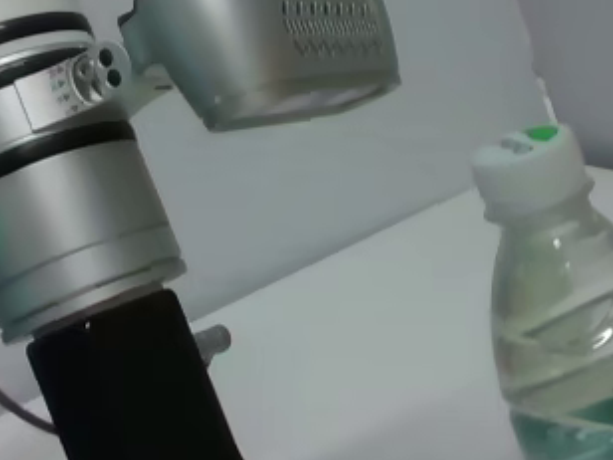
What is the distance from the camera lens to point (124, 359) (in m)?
0.352

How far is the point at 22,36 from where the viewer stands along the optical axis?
0.352 metres

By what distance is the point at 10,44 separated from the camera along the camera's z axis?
13.77 inches

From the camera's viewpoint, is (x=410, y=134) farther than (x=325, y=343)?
Yes

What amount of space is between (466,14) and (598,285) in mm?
592

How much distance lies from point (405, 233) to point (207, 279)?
0.151 m

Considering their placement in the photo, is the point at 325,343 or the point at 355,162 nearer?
the point at 325,343

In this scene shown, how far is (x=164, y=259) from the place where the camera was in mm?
360

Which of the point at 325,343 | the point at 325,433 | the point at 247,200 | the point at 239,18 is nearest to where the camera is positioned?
the point at 239,18

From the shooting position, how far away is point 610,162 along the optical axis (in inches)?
35.32

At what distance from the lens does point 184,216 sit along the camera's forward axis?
886 millimetres

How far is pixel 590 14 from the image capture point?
832mm

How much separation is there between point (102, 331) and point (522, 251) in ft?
0.412

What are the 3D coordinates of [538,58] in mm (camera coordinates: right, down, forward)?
(180, -133, 929)

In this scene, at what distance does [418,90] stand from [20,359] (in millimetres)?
354

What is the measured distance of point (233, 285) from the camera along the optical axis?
0.908 m

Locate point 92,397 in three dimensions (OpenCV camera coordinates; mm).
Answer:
(-61, 48, 350)
